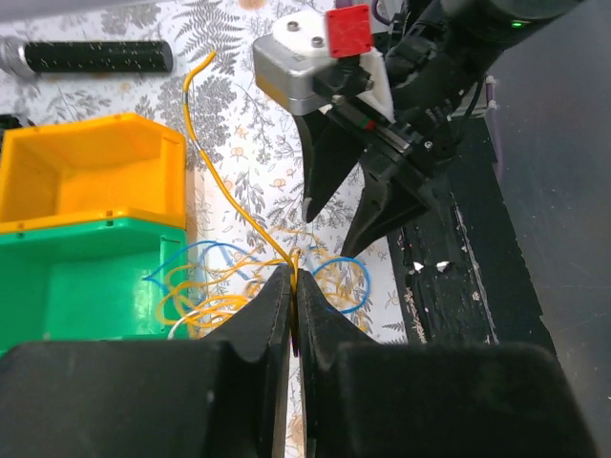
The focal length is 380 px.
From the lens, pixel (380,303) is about 40 centimeters away.
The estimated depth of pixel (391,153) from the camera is 21 centimeters.
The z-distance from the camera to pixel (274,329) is 9 centimeters.
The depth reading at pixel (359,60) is 17 centimeters.
